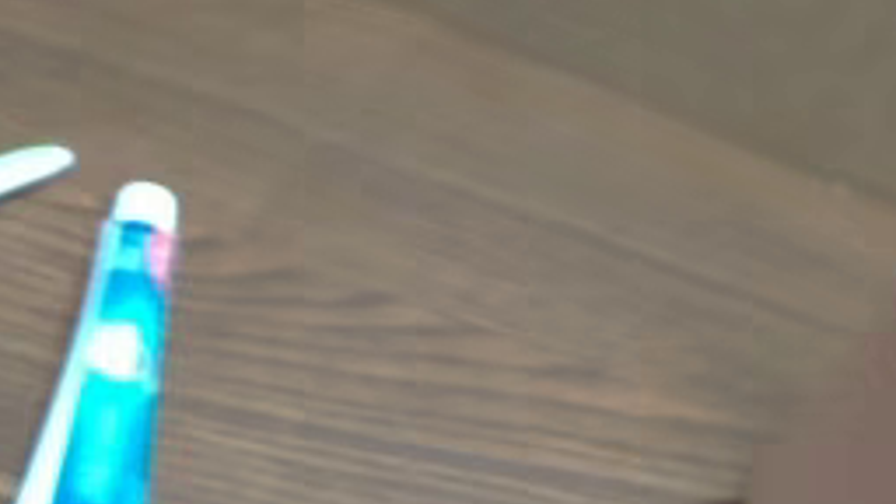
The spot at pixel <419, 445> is 0.0 centimeters above the work surface.
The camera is 23.8 centimeters above the work surface.
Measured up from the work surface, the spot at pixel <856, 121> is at 3.5 centimeters.
